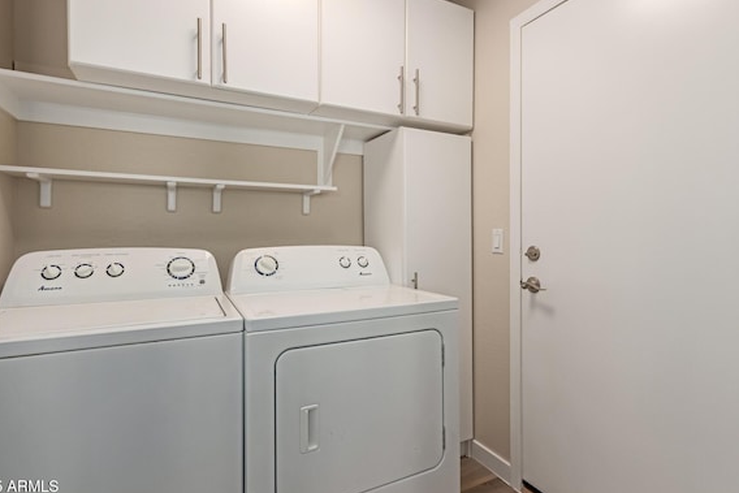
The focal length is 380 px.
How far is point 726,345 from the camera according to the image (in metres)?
1.11

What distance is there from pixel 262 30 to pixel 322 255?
95 cm

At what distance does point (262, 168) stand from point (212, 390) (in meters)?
1.15

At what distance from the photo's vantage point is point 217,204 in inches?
71.3

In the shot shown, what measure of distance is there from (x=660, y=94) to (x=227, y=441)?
172cm

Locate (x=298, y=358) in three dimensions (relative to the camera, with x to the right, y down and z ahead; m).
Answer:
(-0.21, 0.34, 1.18)

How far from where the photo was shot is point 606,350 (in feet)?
4.70

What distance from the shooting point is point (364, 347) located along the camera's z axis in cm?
128

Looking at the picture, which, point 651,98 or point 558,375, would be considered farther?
point 558,375

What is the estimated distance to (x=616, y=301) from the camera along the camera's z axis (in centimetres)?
140

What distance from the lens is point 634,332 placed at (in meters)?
1.34

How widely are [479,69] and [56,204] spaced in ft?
6.62

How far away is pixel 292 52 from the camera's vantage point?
5.12 feet

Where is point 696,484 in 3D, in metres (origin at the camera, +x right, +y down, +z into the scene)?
(1.02, 0.74, 1.19)

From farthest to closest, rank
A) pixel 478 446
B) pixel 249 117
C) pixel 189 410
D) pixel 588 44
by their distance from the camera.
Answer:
pixel 478 446
pixel 249 117
pixel 588 44
pixel 189 410

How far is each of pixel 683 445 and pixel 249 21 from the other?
2.12m

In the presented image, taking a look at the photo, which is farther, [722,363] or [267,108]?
[267,108]

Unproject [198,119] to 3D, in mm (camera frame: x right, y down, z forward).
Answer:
(-772, -580, 1752)

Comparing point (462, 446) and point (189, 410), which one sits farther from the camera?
point (462, 446)

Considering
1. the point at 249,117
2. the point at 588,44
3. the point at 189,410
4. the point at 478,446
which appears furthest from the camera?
the point at 478,446

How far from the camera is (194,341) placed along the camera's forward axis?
42.3 inches

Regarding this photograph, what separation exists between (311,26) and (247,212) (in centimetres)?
89

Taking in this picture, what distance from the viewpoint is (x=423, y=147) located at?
1.90 meters
